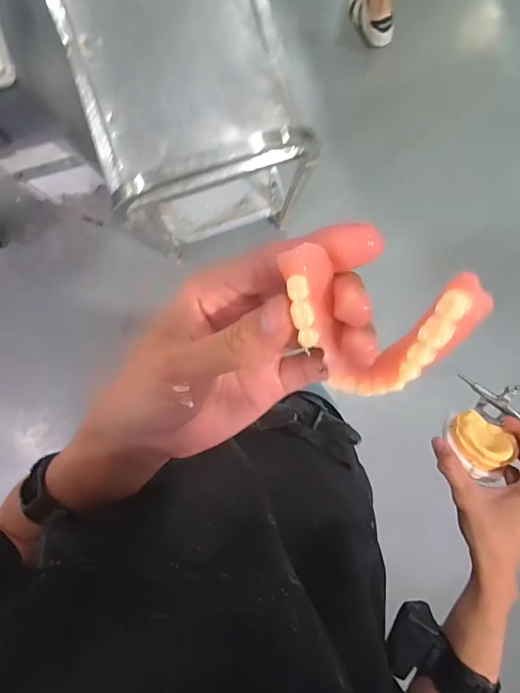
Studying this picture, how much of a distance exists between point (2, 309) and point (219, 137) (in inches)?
43.72

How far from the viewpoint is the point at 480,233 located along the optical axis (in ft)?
4.89

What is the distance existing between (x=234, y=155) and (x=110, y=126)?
0.32 m

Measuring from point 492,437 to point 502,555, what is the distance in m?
0.11

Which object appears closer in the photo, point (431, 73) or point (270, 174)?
point (270, 174)

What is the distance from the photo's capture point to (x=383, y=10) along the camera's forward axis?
1243 mm

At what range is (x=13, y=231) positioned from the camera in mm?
1404

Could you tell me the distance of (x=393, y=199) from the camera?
1628 mm

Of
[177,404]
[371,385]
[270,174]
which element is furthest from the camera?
[270,174]

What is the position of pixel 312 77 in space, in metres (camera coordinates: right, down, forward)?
(0.196, -1.011, 1.542)

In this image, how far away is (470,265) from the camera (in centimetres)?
152.4

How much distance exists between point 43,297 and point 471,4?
78.08 inches

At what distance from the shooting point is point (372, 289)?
5.726ft

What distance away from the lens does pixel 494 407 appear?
0.45 m

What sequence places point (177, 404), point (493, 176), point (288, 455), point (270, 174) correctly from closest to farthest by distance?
point (177, 404), point (288, 455), point (270, 174), point (493, 176)

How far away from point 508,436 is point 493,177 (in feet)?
4.38

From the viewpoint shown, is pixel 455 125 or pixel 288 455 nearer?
pixel 288 455

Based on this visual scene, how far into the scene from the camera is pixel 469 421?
0.42 m

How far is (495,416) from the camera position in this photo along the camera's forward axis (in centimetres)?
45.7

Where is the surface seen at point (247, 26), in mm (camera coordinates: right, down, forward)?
(-24, -613, 784)

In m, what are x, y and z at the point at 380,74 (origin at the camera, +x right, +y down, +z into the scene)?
(0.472, -1.066, 1.606)

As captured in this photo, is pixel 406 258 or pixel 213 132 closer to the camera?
pixel 213 132

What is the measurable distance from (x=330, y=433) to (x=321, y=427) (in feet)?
0.05
